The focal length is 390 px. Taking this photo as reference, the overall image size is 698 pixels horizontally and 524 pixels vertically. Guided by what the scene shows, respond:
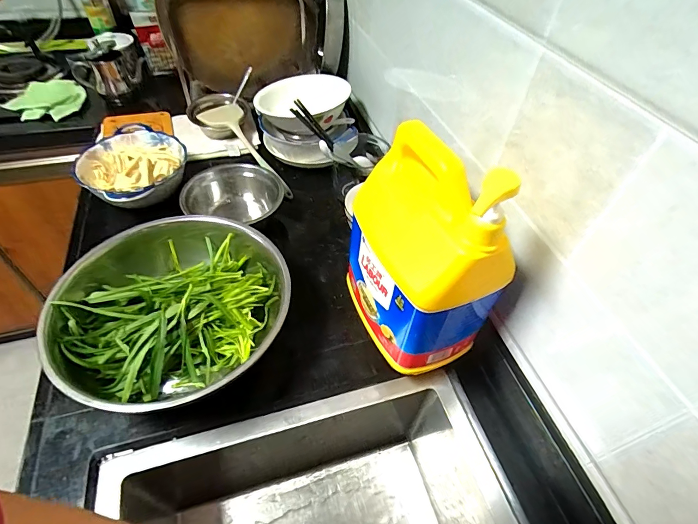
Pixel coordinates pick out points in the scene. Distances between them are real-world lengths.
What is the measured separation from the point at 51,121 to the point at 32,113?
5.6 cm

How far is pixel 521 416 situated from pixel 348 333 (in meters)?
0.25

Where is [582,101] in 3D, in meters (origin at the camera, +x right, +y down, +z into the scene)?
(0.198, -0.136, 0.327)

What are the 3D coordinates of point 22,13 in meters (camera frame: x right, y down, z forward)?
(-0.969, -0.736, 1.142)

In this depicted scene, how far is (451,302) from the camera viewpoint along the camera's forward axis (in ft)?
1.28

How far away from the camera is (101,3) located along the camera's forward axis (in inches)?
42.57

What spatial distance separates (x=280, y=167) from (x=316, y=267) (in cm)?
29.9

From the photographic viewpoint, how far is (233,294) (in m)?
0.54

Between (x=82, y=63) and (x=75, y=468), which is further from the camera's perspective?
(x=82, y=63)

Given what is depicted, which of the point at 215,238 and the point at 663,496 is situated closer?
the point at 663,496

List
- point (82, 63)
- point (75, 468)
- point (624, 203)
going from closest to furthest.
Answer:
point (624, 203) → point (75, 468) → point (82, 63)

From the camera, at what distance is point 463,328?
45.6cm

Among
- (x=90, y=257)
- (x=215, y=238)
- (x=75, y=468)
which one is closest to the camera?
(x=75, y=468)

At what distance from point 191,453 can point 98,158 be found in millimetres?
585

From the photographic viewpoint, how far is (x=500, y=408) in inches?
20.34

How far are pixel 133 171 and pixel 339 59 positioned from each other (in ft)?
1.62

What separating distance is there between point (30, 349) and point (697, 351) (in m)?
1.77

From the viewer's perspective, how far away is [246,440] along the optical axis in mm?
474

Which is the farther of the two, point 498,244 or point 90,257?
point 90,257

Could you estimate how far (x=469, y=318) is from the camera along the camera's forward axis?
441 millimetres

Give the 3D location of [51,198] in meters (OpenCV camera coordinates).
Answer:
(-0.781, -0.167, 1.012)

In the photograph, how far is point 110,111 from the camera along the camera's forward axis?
0.99 meters

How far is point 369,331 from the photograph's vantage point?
20.28 inches
